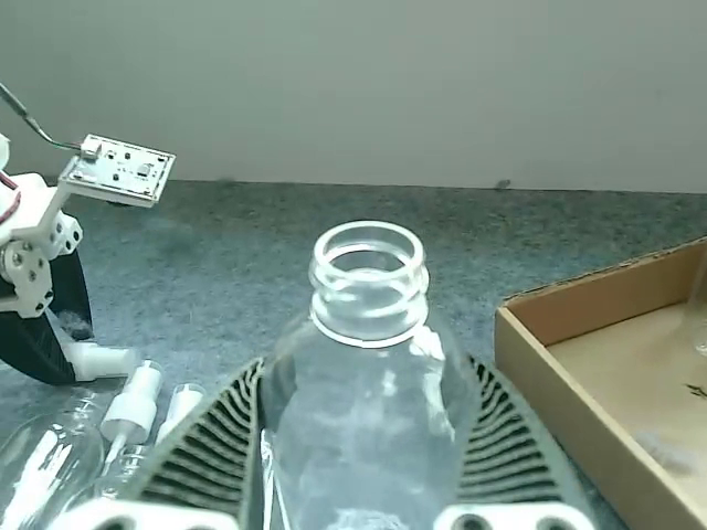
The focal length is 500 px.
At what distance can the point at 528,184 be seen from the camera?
0.451m

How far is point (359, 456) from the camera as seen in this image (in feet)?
0.333

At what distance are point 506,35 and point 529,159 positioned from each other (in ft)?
0.343

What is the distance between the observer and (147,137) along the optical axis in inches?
20.08

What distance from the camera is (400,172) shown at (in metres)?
0.470

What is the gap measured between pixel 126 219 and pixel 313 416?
1.380 feet

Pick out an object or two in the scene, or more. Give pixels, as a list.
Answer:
- open-necked clear bottle [369, 364]

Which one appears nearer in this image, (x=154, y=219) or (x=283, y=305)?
(x=283, y=305)

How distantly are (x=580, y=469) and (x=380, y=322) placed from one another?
0.173m

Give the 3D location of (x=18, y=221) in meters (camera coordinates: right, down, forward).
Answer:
(-0.158, -0.020, 0.226)

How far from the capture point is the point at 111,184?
227 millimetres

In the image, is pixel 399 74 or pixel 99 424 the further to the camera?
pixel 399 74

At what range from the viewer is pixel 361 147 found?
46.5 cm

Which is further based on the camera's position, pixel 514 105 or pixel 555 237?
pixel 514 105

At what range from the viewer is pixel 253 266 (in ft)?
1.250

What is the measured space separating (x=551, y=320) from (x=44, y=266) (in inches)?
10.44

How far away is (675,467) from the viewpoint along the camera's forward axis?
22.0 centimetres

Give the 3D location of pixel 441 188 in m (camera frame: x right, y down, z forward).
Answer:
(0.069, -0.072, 0.464)
